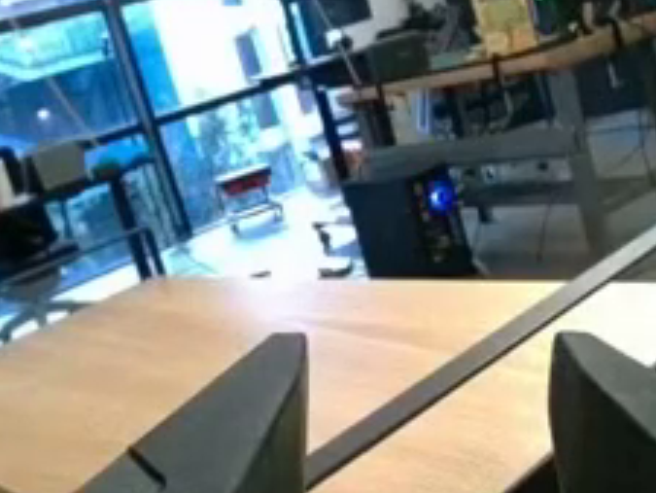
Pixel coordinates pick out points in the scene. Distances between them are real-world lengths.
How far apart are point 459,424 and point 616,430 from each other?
0.596ft

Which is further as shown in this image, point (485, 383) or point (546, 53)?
point (546, 53)

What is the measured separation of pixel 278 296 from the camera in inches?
17.55

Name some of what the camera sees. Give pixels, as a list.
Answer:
- shelf (307, 389)

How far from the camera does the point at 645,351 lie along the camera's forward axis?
28.6 centimetres

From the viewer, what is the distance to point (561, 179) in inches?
147.39

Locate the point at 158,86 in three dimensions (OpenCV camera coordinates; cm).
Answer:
(-88.9, -84.9, 504.6)

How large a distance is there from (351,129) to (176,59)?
1314 millimetres

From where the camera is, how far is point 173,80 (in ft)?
16.686

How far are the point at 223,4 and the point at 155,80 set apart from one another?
0.573 meters

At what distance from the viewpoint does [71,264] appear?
4.321 m

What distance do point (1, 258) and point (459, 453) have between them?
4.266 m

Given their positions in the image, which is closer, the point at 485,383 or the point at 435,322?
the point at 485,383

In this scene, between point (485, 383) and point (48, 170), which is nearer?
point (485, 383)

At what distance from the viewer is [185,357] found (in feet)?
1.303

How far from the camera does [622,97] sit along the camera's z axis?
411.6 cm

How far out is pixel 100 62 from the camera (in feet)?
16.296

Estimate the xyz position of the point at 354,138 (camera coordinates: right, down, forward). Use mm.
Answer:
(121, -484, 4252)
